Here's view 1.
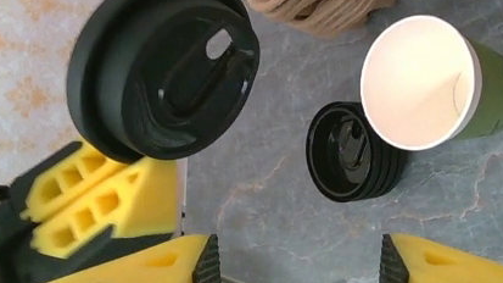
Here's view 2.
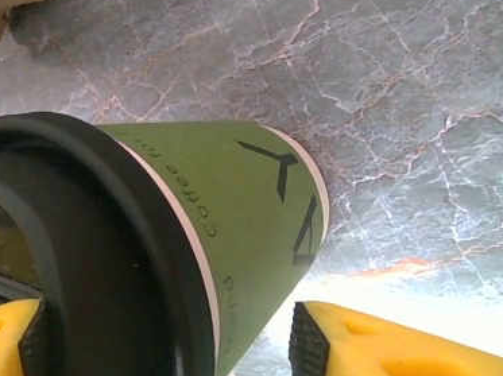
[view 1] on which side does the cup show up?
Right

